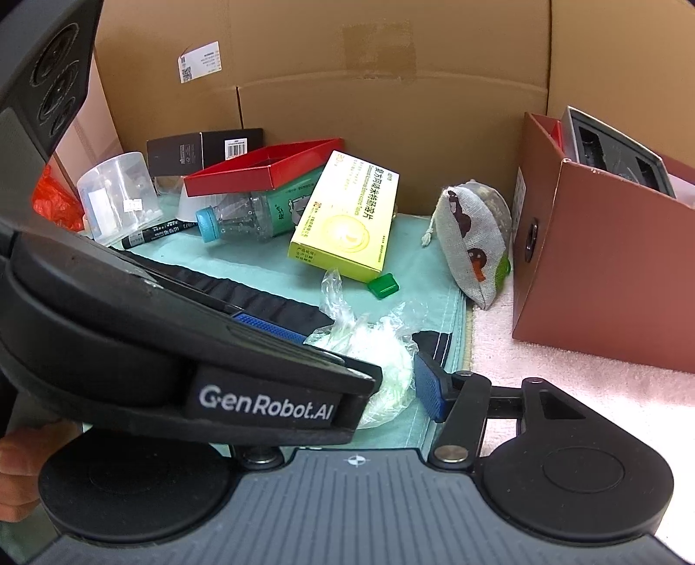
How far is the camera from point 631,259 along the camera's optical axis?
96mm

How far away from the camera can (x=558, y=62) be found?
17.8 centimetres

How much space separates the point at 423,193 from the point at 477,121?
8.7cm

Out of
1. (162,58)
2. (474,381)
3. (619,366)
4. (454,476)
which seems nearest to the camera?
(454,476)

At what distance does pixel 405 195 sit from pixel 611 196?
22.4 centimetres

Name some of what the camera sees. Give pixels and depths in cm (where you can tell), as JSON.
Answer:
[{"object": "bag", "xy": [382, 361]}, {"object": "marker", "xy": [157, 232], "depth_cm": 27.4}, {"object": "clear tub", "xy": [117, 195]}]

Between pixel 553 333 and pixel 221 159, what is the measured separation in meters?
0.286

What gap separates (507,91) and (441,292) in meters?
0.186

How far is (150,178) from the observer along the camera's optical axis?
27.0cm

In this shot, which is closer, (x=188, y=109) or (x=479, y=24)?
(x=479, y=24)

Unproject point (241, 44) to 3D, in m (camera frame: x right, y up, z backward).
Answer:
(-0.123, 0.258, -0.254)

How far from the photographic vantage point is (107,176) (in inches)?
8.77

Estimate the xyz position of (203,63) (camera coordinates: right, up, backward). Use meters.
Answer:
(-0.180, 0.262, -0.277)

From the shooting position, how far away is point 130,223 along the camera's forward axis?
24.0 cm

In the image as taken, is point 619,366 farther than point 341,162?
No

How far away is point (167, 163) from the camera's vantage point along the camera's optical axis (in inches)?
9.70

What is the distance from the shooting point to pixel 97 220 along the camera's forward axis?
22.2 cm

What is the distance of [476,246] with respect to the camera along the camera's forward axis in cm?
16.5
